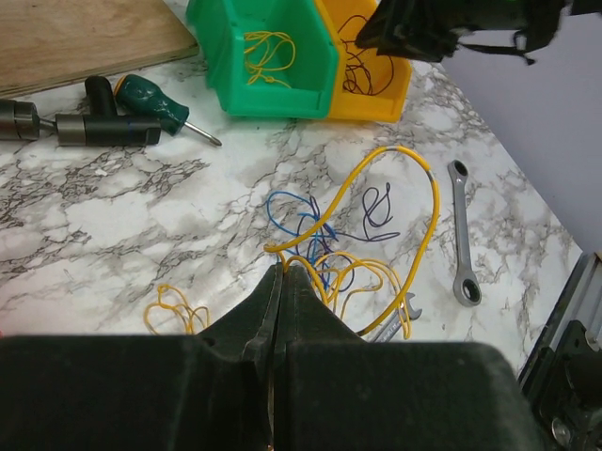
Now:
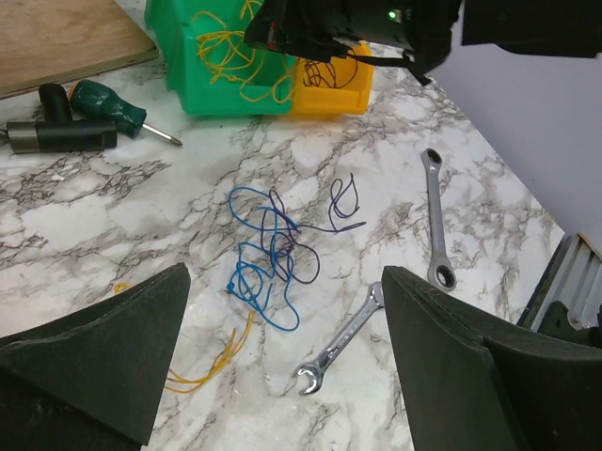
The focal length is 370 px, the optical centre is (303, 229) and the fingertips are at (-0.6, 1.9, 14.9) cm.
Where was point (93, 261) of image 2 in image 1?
[135, 260]
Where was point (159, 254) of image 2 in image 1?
[198, 255]
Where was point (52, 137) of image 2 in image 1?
[98, 131]
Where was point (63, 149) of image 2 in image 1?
[106, 144]
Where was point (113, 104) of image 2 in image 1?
[158, 101]
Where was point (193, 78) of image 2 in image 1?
[237, 78]
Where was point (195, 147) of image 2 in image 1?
[233, 147]
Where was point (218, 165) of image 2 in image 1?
[255, 167]
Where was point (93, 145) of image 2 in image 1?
[136, 141]
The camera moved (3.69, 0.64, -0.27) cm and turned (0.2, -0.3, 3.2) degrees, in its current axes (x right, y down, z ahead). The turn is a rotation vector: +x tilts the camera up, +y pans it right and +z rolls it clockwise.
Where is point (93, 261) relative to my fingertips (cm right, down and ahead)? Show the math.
Same point in image 1: (135, 260)
Lens distortion: small
Without the rotation = (135, 260) rotated by (-0.2, 0.3, -3.2) degrees = (139, 270)
Disparity in x = 139 - 93 = 46 px
Pixels from centre = 139 - 303 = -164 px
Depth = (focal length * move right - pixels from centre * move ahead) / disparity = (370 * 3.69 - (-164) * (-0.27)) / 46 = (1365.3 - 44.28) / 46 = 1321.02 / 46 = 28.7 cm
Right of the camera ≈ -16.5 cm
Down from the camera ≈ 2.5 cm
From the fingertips = (right, down, depth) - fingertips = (-16.5, 2.5, 28.7) - (-0.6, 1.9, 14.9) = (-15.9, 0.6, 13.8) cm
Between the fingers? no
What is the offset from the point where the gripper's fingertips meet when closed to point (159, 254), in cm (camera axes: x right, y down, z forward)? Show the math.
Same point in image 1: (198, 255)
Lens distortion: small
Without the rotation = (198, 255) rotated by (-0.2, 0.3, -3.2) degrees = (202, 262)
Disparity in x = 202 - 159 = 43 px
Pixels from centre = 202 - 303 = -101 px
Depth = (focal length * move right - pixels from centre * move ahead) / disparity = (370 * 3.69 - (-101) * (-0.27)) / 43 = (1365.3 - 27.27) / 43 = 1338.03 / 43 = 31.1 cm
Right of the camera = (x - centre x) * depth / focal length = (159 - 303) * 31.1 / 370 = -12.1 cm
Down from the camera = (y - centre y) * depth / focal length = (254 - 229) * 31.1 / 370 = 2.1 cm
From the fingertips = (right, down, depth) - fingertips = (-12.1, 2.1, 31.1) - (-0.6, 1.9, 14.9) = (-11.5, 0.2, 16.2) cm
Between the fingers? no
